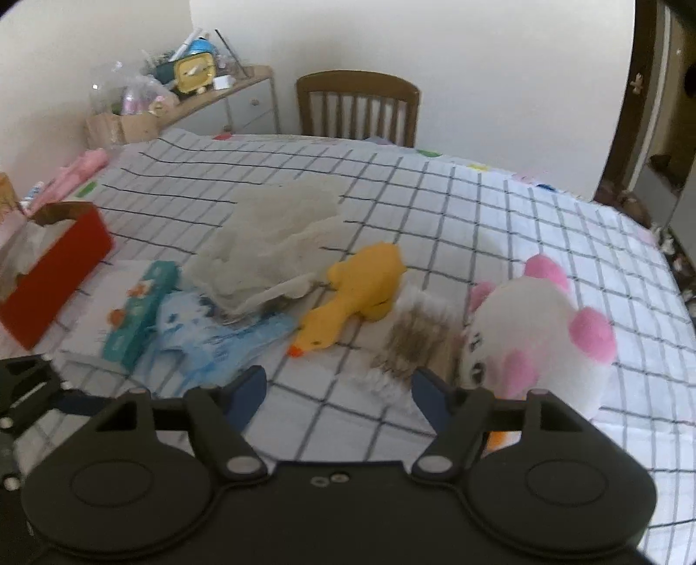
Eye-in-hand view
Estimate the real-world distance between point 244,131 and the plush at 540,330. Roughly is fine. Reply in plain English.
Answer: Between point 244,131 and the plush at 540,330, the distance is 108 cm.
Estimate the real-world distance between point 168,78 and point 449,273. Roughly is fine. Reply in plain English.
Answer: Between point 168,78 and point 449,273, the distance is 102 cm.
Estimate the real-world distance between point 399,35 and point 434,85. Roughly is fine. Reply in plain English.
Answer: Between point 399,35 and point 434,85, the distance is 21 cm.
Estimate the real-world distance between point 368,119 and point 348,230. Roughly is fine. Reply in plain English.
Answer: Between point 368,119 and point 348,230, the distance is 84 cm.
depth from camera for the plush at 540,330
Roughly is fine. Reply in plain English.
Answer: The plush at 540,330 lies at roughly 13 cm from the camera.
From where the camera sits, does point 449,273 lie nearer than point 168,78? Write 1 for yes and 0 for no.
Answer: 1
